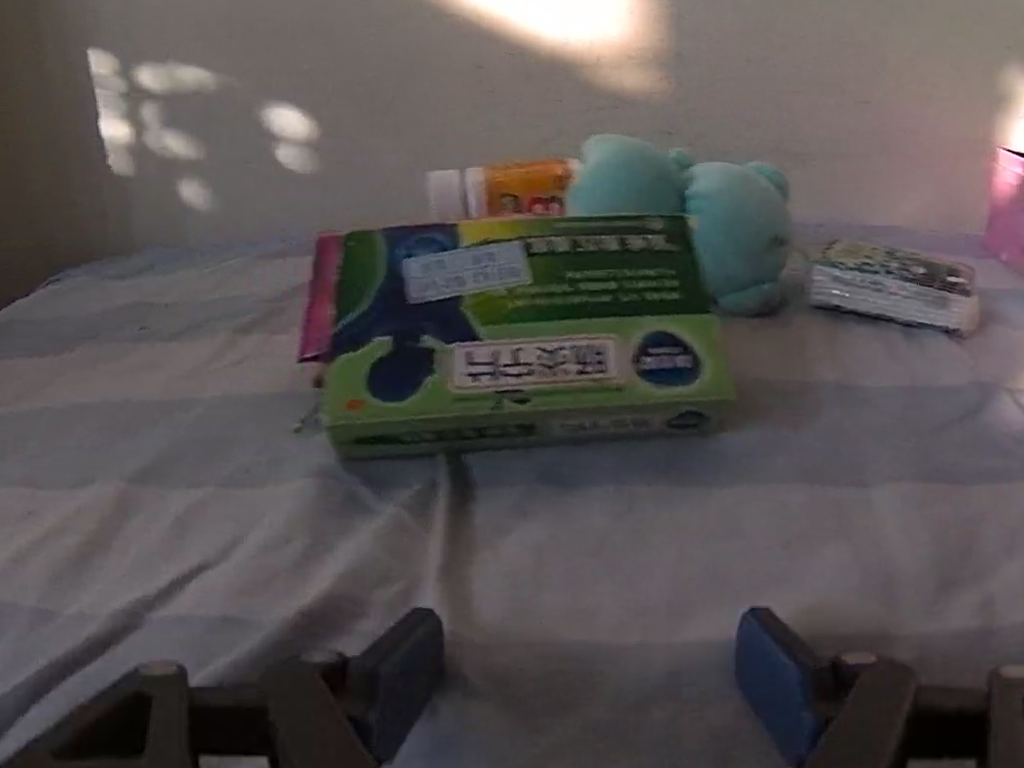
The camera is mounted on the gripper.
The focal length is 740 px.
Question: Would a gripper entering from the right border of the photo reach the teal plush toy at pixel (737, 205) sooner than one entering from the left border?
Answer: yes

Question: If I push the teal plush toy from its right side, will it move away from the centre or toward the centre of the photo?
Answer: toward the centre

